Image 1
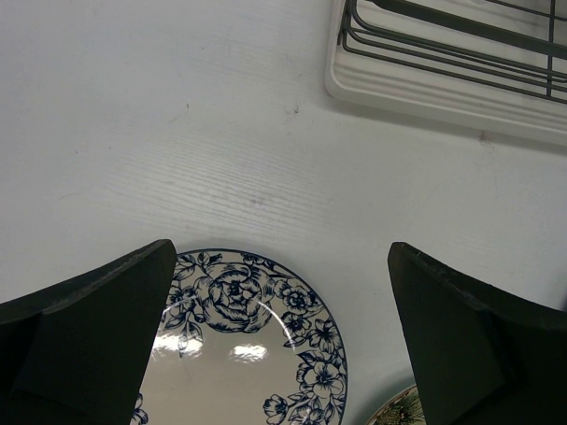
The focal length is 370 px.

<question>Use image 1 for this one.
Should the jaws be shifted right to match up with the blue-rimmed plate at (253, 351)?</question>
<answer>no</answer>
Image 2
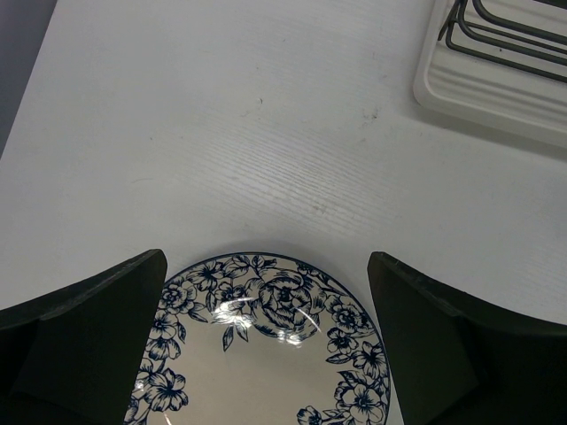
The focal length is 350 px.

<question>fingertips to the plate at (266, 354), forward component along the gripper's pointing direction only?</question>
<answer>1.2 cm</answer>
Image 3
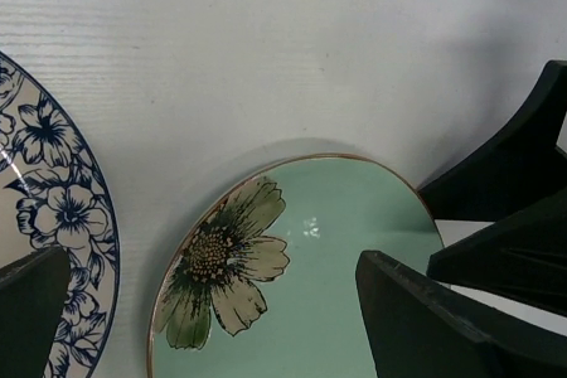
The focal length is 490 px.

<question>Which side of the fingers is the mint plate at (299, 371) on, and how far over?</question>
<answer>4.6 cm right</answer>
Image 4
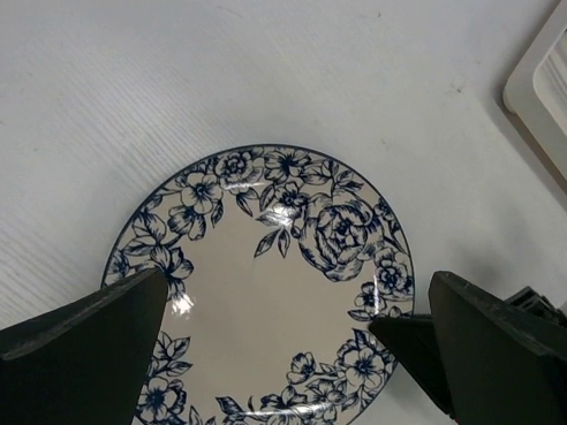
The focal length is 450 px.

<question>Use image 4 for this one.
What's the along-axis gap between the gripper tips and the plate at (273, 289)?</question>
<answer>8.8 cm</answer>
